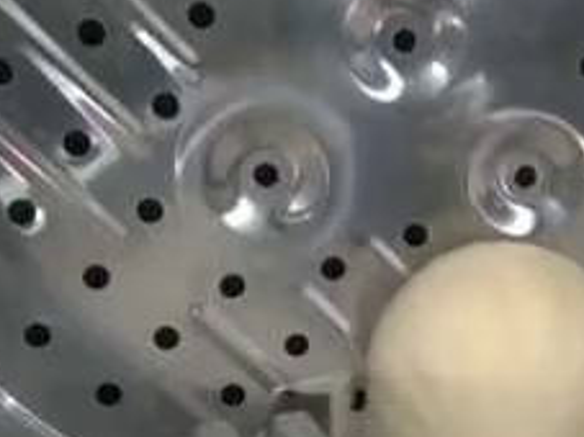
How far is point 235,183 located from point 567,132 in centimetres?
9.4

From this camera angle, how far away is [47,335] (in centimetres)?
24.6

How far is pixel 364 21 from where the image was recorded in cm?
22.5

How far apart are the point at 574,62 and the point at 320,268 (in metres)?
0.092

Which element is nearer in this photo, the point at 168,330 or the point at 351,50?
the point at 351,50

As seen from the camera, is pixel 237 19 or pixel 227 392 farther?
pixel 227 392

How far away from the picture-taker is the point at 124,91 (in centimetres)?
23.1

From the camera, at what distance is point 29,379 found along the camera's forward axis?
243mm

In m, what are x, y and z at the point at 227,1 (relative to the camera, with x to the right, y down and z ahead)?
(-0.016, -0.056, 0.224)

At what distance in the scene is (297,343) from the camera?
0.845 ft

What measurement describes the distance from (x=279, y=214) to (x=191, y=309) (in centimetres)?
3.6

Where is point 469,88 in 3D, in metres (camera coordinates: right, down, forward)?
(0.049, -0.036, 0.229)

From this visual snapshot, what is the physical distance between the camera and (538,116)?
0.759 ft

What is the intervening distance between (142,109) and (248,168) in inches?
1.22

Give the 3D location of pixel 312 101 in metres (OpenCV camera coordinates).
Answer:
(0.006, -0.031, 0.231)

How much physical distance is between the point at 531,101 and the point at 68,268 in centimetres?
13.4

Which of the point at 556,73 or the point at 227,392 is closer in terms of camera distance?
the point at 556,73

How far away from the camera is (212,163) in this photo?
0.773 feet

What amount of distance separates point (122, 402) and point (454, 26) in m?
0.138

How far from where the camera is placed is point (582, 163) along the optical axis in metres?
0.235

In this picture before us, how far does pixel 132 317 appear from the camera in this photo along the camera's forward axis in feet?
0.805
